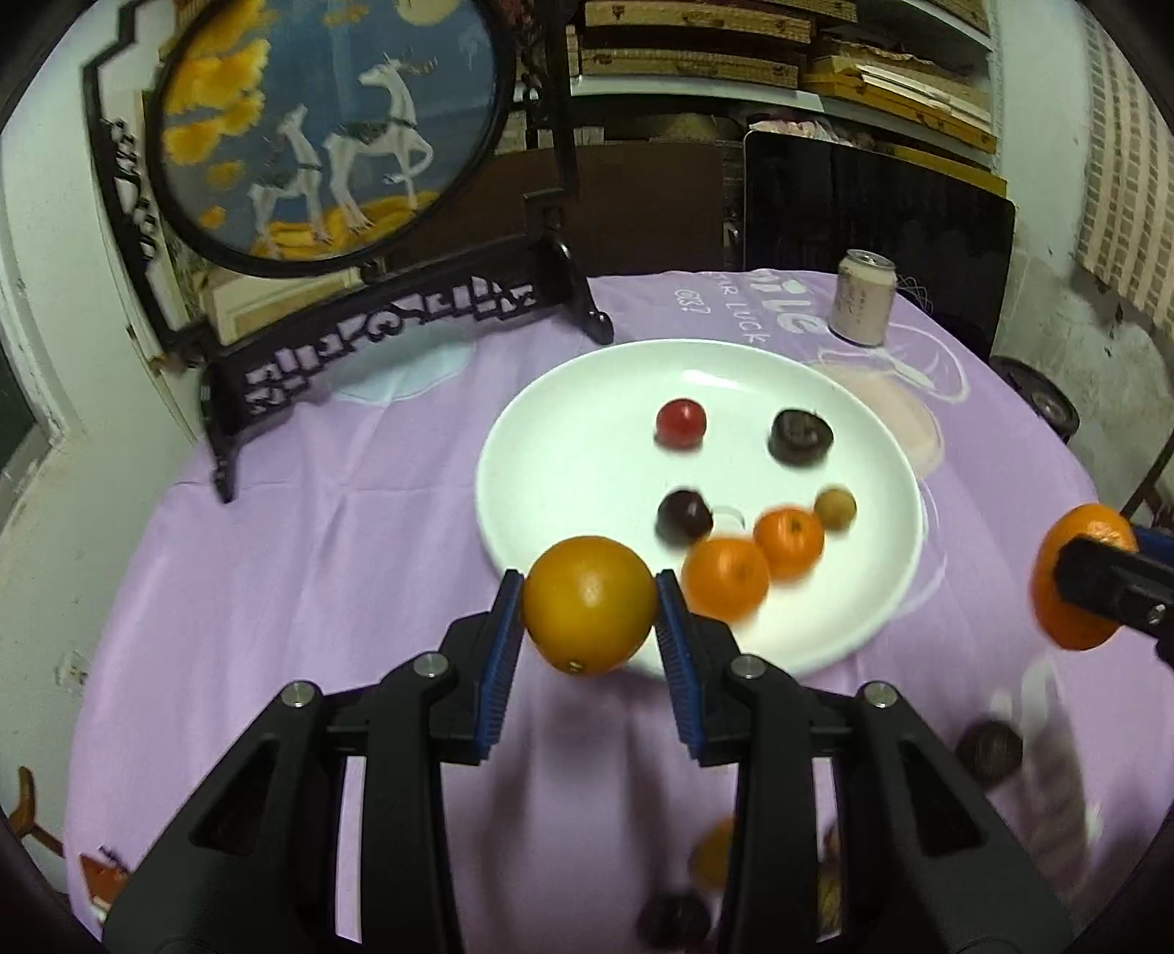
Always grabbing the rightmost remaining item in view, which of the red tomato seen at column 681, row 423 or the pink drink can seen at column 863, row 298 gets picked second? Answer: the red tomato
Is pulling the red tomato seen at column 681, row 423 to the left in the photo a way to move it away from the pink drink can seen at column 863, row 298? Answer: yes
